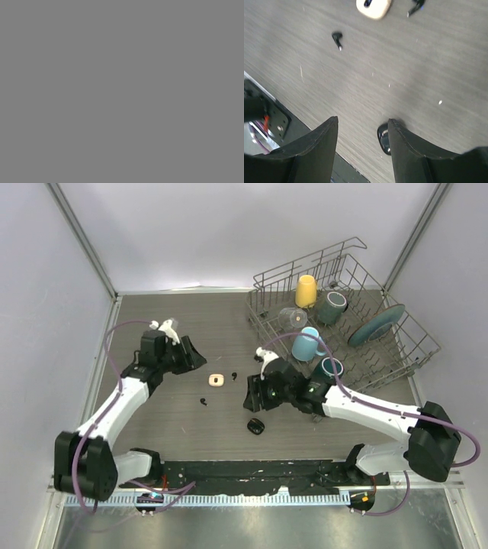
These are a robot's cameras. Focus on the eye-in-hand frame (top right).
**How big is the gap between the gripper tips and the cream case at pixel (374, 6)?**
18 cm.

**Is the gripper more to the left than the black case at pixel (384, 140) is? Yes or no?**
Yes.

**I need the approach-axis distance from the fingertips to the black case at pixel (384, 140).**
4 cm.

